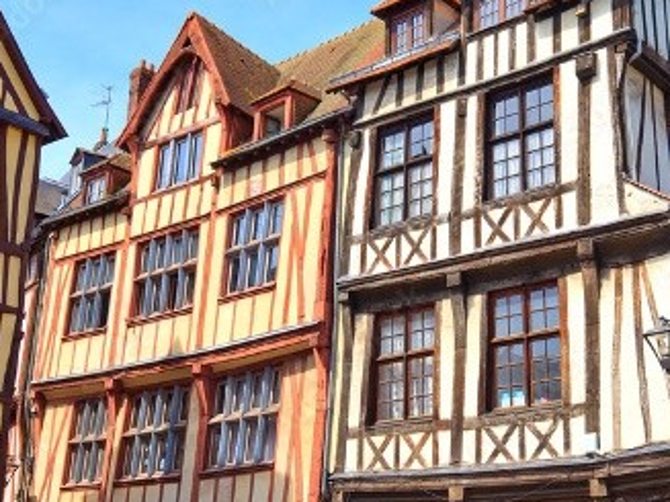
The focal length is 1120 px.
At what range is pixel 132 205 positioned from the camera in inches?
735

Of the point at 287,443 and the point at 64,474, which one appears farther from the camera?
the point at 64,474

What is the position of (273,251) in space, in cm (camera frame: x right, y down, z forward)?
(-87, -1, 1611)

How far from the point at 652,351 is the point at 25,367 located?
1181 cm

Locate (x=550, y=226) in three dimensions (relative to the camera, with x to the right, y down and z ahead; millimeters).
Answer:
(2487, -282, 12776)

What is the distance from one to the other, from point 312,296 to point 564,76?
450 cm

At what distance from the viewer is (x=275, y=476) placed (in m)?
14.9

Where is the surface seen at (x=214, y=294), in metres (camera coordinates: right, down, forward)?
(-1.77, 0.63, 16.64)

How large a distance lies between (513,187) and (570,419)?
9.83 ft

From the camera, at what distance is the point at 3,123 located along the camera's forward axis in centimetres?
1648

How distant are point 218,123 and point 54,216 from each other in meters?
4.09

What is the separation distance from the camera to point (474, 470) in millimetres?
12547

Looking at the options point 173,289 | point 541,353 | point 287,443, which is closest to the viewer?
point 541,353

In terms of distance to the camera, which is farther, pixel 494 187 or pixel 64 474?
pixel 64 474

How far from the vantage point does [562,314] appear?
12.5 m

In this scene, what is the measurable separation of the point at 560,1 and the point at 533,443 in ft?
17.5

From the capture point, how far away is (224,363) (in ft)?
52.5

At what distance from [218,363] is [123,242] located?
11.6 feet

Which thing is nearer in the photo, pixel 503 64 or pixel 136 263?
pixel 503 64

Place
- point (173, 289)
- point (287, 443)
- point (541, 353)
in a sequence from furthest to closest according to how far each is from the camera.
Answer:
1. point (173, 289)
2. point (287, 443)
3. point (541, 353)

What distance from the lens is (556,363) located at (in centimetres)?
1245

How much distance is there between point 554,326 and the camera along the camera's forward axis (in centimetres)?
1259

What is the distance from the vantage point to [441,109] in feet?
47.8
